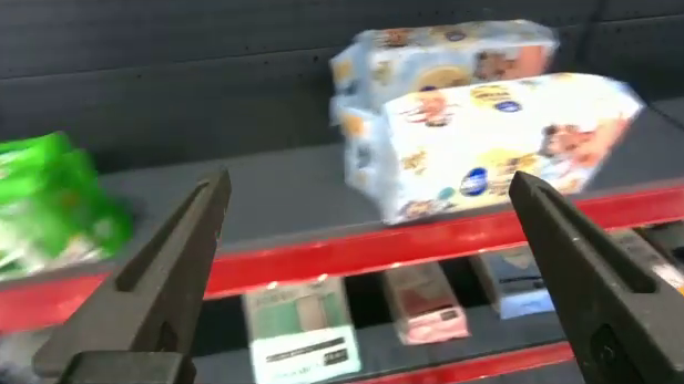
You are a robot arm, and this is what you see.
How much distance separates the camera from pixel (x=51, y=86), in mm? around 499 millimetres
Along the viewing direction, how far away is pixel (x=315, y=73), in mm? around 538 millimetres
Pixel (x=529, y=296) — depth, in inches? around 26.4 inches
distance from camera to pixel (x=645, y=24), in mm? around 573 millimetres
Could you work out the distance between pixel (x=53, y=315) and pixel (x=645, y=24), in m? around 0.874 metres
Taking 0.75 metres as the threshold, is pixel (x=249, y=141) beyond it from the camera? no
